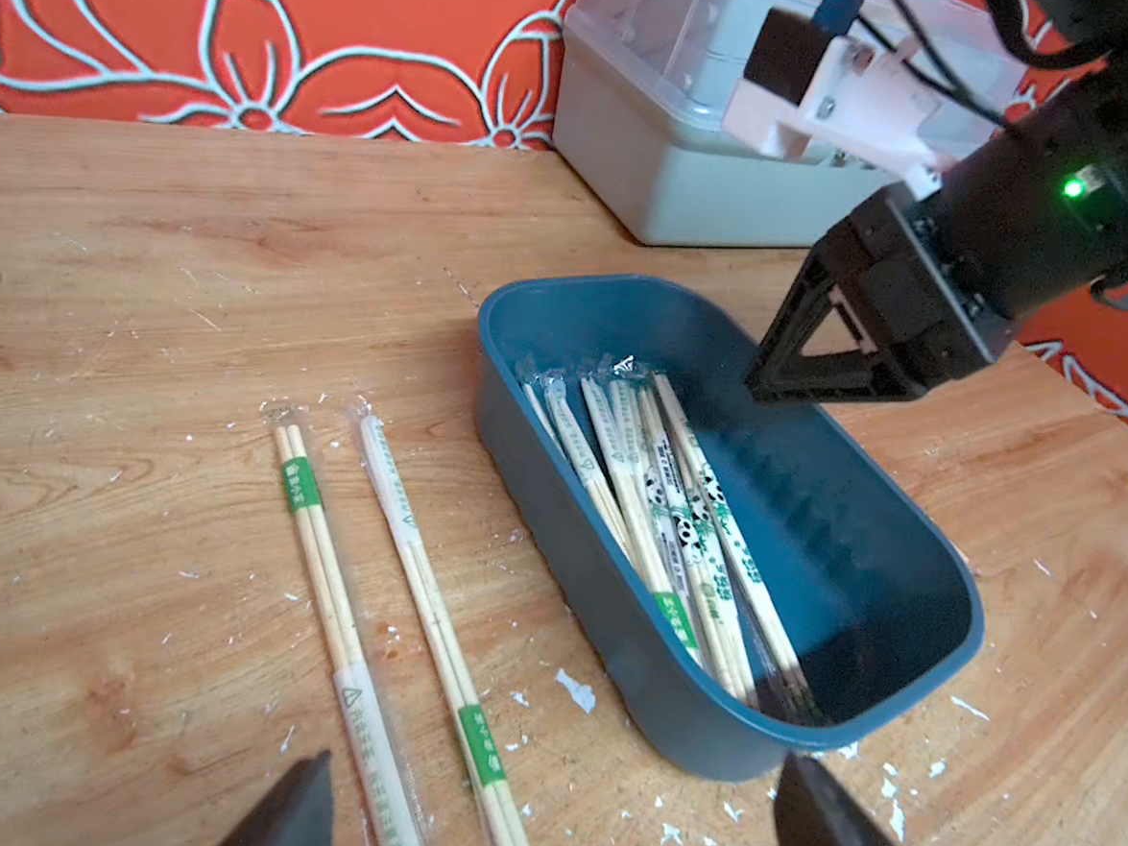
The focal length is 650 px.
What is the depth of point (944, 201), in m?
0.24
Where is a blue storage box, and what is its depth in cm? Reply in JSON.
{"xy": [867, 577], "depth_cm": 31.6}
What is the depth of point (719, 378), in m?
0.37
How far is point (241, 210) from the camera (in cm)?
43.5
